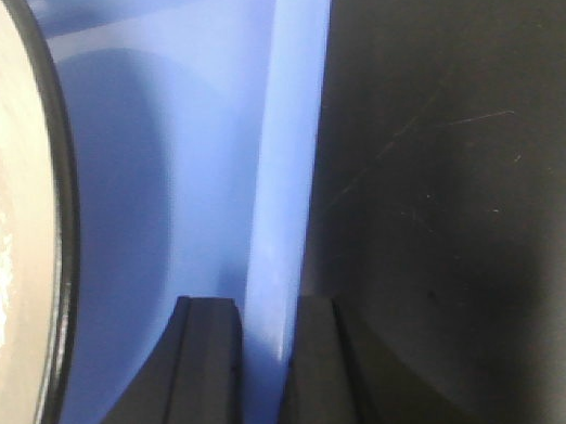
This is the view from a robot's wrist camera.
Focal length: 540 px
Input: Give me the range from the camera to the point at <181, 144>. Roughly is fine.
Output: It's roughly 18 cm from the lens.
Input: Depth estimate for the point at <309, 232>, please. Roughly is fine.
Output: 20 cm.
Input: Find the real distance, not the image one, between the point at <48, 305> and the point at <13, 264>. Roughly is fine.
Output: 4 cm
